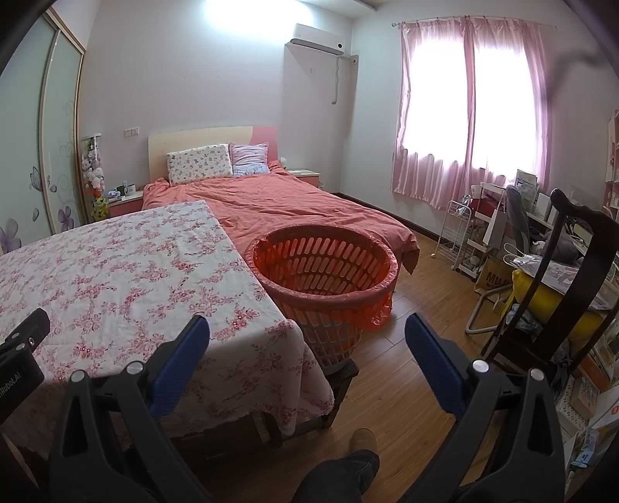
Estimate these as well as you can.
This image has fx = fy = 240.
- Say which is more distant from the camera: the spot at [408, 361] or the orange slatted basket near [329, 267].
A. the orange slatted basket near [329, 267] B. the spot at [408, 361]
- B
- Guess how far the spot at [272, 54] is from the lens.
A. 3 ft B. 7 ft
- B
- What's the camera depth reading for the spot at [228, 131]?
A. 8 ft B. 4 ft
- A
